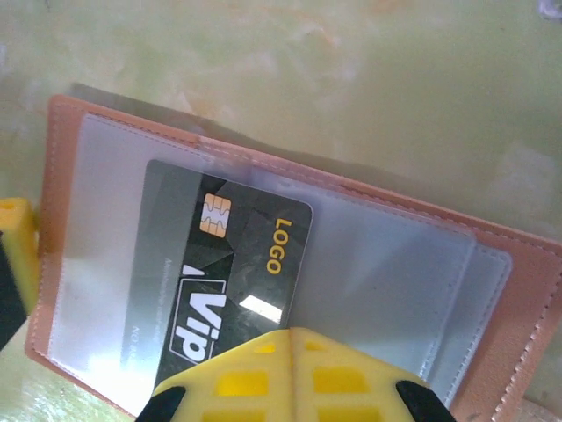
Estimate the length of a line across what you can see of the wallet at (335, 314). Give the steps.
Physical size ≈ 16.2 cm
Endpoints: (39, 240), (536, 365)
Size in the image = √((536 − 39)² + (365 − 240)²) = 512 px
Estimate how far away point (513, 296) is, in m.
0.085
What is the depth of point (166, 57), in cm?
10.8
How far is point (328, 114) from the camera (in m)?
0.095
